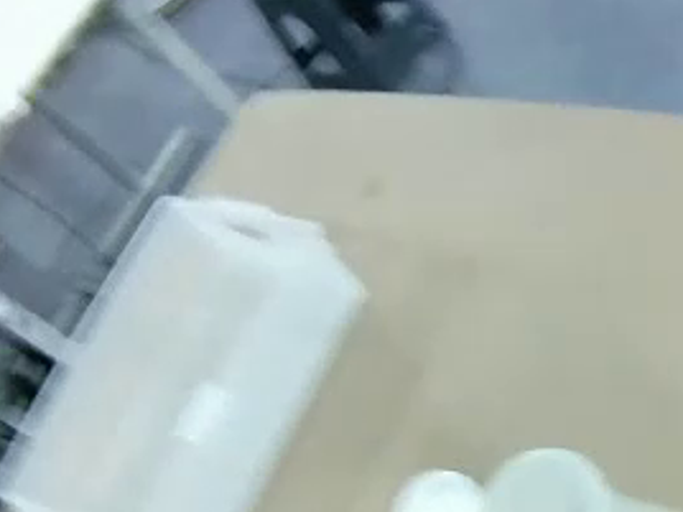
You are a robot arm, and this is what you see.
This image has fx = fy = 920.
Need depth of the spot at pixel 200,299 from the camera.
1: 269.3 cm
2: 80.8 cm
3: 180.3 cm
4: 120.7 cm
2
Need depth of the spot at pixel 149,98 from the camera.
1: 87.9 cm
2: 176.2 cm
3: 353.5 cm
3
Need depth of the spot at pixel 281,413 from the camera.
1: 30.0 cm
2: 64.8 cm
2
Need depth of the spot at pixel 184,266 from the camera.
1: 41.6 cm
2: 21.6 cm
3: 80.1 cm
3
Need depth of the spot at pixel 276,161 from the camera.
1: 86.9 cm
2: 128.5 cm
1
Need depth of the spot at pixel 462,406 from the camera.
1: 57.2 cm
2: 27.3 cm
1
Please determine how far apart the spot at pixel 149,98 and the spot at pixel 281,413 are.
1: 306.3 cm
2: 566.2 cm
1
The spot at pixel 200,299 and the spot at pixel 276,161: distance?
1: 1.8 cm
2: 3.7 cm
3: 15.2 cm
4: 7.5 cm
3
